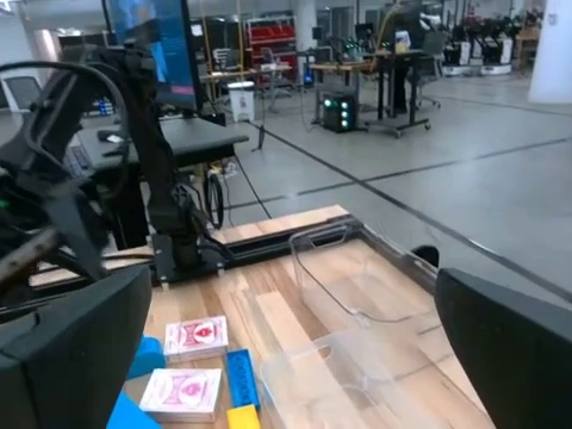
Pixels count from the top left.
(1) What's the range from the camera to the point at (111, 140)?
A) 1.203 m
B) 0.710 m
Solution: A
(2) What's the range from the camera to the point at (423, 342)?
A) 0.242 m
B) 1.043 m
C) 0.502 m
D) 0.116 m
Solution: C
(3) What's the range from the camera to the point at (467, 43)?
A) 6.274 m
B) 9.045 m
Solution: A
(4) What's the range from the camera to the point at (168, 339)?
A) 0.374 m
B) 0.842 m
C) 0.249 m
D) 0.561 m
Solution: D
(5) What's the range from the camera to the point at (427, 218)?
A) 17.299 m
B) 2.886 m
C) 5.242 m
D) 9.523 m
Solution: B
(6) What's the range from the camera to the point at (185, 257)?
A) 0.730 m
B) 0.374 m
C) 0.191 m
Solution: A
